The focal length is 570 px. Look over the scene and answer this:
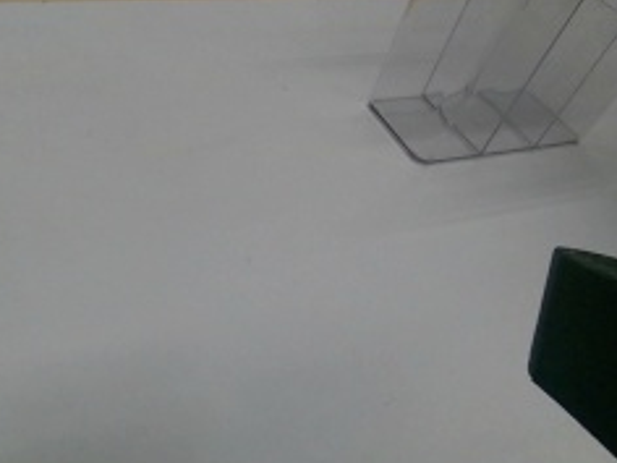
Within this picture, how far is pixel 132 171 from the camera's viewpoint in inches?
10.32

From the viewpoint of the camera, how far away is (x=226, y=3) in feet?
1.317

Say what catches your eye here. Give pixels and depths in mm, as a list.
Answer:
- organizer (516, 66): 315 mm

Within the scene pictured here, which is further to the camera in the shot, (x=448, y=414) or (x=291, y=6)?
(x=291, y=6)

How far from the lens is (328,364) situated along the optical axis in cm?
22.0

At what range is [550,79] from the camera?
0.326 metres

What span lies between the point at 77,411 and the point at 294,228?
12.8 centimetres

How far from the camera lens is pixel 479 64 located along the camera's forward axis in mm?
317

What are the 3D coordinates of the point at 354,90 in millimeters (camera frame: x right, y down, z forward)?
(26, -86, 362)

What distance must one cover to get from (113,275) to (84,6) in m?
0.222

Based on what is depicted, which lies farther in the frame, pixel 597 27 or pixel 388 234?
pixel 597 27

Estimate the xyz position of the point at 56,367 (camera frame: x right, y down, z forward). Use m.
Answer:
(-0.088, 0.047, 0.185)

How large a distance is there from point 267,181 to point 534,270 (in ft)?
0.444

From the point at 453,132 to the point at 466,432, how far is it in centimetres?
19.1

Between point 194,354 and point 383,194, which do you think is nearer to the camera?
point 194,354

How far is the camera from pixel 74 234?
22.7cm

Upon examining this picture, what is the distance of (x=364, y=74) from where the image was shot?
378 mm

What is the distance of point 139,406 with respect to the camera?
0.608 feet
